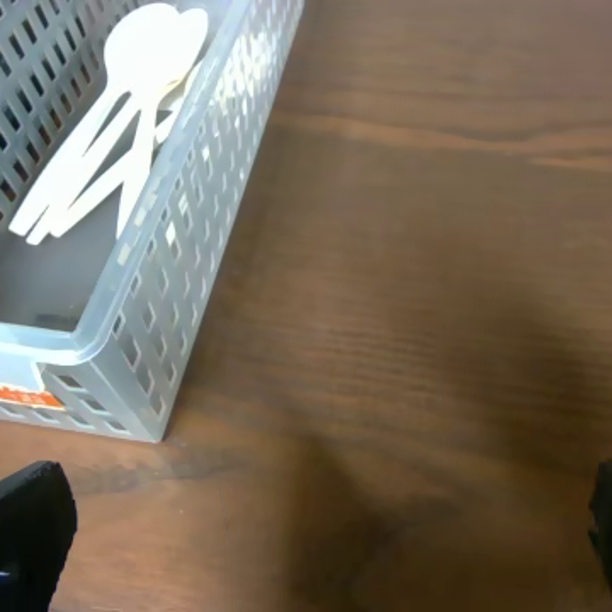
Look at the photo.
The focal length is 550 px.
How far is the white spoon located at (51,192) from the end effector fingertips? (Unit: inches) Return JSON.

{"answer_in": 9.2}

